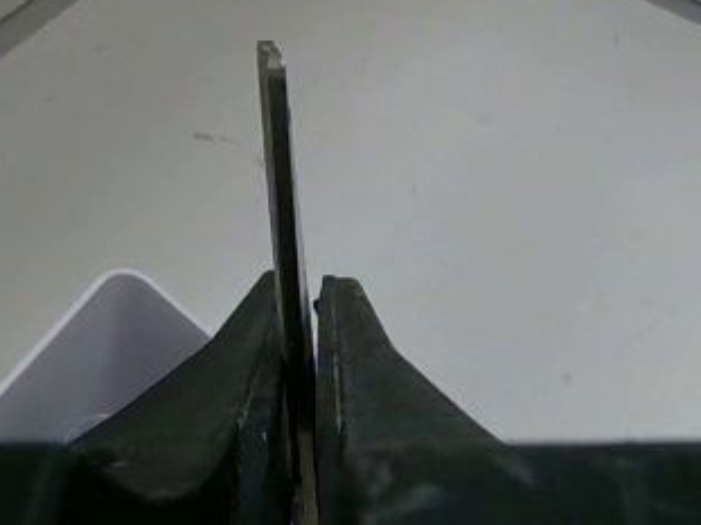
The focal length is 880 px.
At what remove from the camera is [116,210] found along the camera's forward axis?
405 millimetres

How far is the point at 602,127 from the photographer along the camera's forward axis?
1.577ft

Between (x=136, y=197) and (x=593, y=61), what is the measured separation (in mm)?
277

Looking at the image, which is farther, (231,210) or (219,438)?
(231,210)

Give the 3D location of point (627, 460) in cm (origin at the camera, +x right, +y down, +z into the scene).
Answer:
(1.0, 0.7, 3.4)

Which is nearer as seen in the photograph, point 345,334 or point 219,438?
point 219,438

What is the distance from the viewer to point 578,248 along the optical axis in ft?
1.413

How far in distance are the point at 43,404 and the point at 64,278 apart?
16.6 cm

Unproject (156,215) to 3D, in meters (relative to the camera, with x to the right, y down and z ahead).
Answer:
(-0.090, -0.022, 0.407)

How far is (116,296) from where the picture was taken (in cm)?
23.4

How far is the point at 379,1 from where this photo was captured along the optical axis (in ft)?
1.690

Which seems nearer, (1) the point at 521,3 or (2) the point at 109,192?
(2) the point at 109,192

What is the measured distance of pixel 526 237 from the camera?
43.0cm

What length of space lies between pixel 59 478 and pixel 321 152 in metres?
0.409

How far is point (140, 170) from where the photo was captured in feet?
1.378

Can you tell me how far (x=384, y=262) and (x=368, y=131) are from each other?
0.081 m

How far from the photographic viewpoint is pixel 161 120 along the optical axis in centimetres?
44.0
